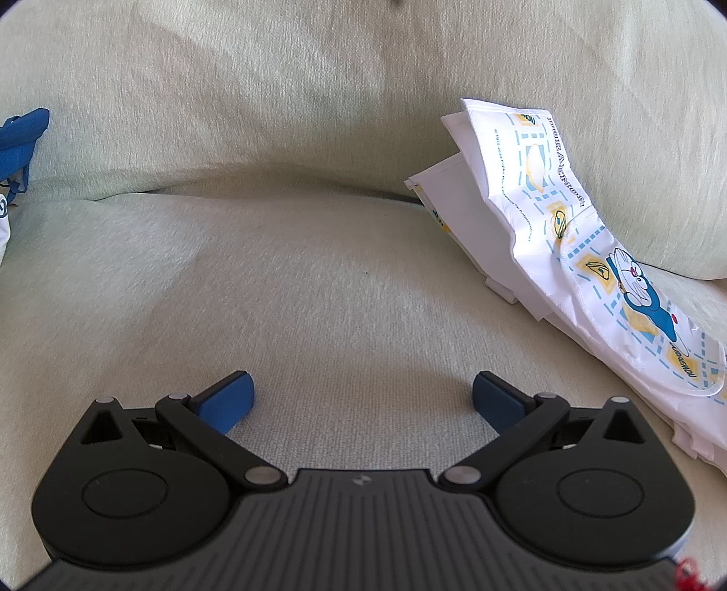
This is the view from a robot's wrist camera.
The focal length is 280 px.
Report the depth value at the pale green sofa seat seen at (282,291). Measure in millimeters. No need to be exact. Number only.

170

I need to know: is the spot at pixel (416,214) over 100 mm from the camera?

Yep

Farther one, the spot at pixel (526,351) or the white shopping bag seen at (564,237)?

white shopping bag seen at (564,237)

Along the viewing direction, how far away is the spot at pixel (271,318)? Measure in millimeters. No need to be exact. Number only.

155

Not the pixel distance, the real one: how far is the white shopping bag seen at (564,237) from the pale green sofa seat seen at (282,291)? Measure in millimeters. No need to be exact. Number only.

222

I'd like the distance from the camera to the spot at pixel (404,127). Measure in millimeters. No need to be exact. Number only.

228

